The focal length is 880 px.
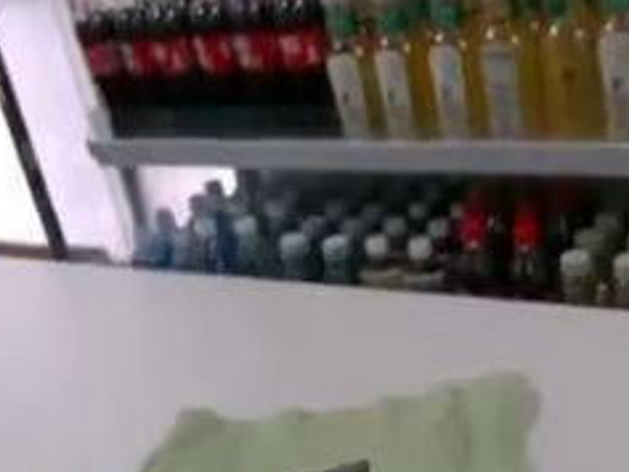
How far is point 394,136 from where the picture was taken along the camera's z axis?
1145 millimetres

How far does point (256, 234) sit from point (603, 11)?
2.029 ft

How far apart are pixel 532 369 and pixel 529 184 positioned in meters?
0.81

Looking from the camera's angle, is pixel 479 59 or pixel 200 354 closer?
pixel 200 354

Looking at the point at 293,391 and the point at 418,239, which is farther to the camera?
the point at 418,239

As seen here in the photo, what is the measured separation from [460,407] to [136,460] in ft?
0.51

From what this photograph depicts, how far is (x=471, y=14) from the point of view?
105.3cm

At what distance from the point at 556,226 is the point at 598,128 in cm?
18.3

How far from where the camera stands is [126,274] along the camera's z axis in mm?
676

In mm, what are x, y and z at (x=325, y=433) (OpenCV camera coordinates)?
(6, 94, 424)

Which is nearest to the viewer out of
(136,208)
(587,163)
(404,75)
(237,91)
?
(587,163)

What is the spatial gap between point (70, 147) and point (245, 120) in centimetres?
137.9

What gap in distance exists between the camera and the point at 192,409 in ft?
1.55

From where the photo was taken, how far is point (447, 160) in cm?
108.9

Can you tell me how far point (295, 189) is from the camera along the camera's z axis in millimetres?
1484

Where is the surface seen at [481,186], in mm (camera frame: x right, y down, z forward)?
(244, -73, 1280)

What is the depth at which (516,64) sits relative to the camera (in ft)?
3.32

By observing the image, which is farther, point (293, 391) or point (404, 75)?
point (404, 75)

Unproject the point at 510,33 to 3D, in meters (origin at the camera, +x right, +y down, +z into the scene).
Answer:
(0.227, -0.236, 1.011)

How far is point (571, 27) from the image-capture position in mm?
966

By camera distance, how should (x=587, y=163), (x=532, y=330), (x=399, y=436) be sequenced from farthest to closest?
(x=587, y=163) > (x=532, y=330) > (x=399, y=436)

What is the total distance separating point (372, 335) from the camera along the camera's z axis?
1.657ft

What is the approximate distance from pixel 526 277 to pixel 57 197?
73.71 inches
